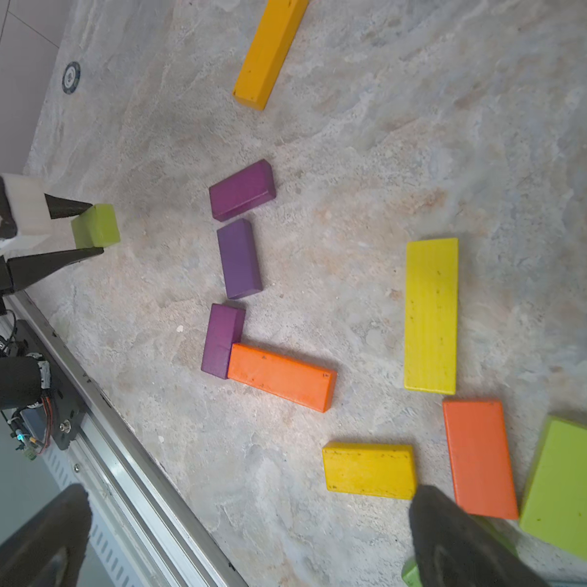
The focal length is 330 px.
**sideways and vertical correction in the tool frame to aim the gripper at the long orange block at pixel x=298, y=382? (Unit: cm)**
3.6 cm right; 7.3 cm down

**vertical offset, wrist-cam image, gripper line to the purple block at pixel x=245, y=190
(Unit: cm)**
4.7 cm up

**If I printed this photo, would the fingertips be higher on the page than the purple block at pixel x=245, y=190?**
no

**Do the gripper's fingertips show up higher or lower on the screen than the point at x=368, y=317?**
lower

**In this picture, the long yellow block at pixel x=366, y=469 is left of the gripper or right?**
right

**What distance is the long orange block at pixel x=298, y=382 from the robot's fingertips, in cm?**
approximately 16.5 cm

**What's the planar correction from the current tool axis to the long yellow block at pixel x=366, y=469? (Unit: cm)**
7.9 cm right; 10.4 cm down

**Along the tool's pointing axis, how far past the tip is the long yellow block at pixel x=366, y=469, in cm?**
approximately 9.5 cm

